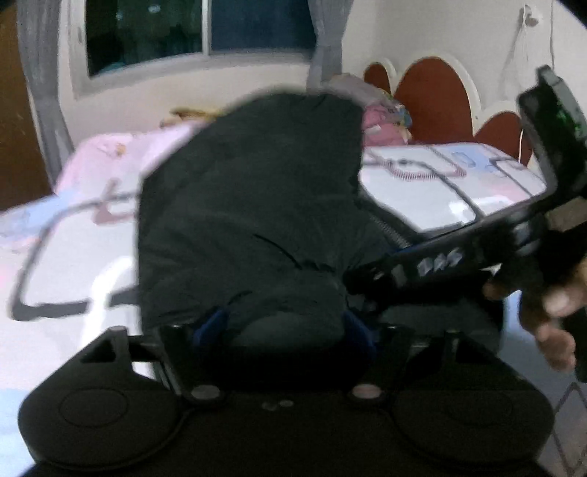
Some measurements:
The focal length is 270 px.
Query: How far is the spot at (391, 88) from me, looking through this camera?
Result: 1.52 m
Query: Checking: how far is the spot at (376, 51) from my camera right now?
Result: 1.59 m
Query: Estimate depth: the spot at (106, 46).
Result: 1.08 m
Query: How far is the spot at (129, 131) from where the picture was taken?
Result: 1.47 m
Query: distance camera the spot at (138, 48)
Result: 1.20 m
Query: Would you say the spot at (205, 54) lies more than 0.7 m from where the camera is?
Result: Yes
Query: How far is the spot at (138, 48) located from the spot at (129, 131)?
Result: 0.59 m
